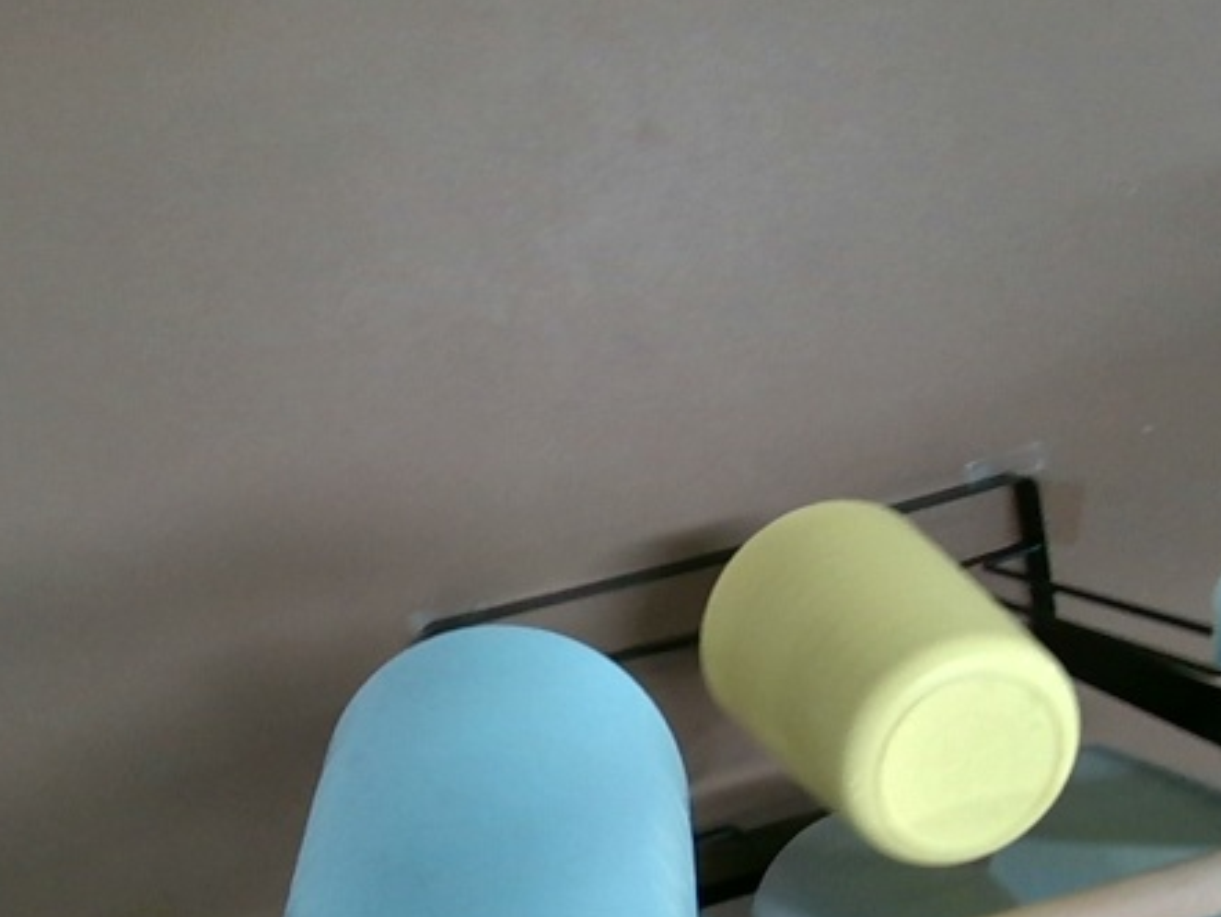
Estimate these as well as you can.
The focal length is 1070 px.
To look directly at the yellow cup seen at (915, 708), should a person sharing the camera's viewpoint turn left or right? right
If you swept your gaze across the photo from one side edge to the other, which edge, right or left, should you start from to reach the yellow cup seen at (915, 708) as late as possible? left
